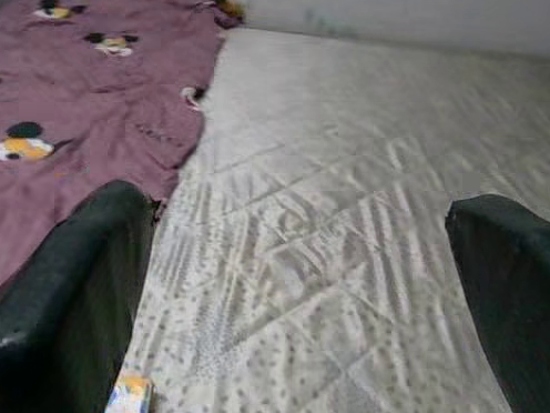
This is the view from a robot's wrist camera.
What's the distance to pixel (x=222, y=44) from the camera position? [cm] 119.2 cm.
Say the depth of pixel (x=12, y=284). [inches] 2.4 in.
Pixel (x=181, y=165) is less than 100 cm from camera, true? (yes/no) Yes.
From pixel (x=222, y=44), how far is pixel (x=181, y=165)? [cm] 57.5 cm.
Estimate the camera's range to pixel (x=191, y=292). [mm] 552 mm.
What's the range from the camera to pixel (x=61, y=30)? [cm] 106.5 cm.
